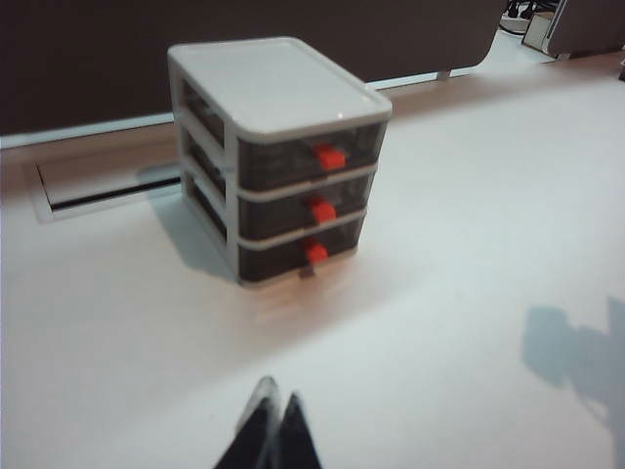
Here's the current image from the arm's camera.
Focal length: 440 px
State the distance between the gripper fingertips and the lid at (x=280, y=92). 0.291 metres.
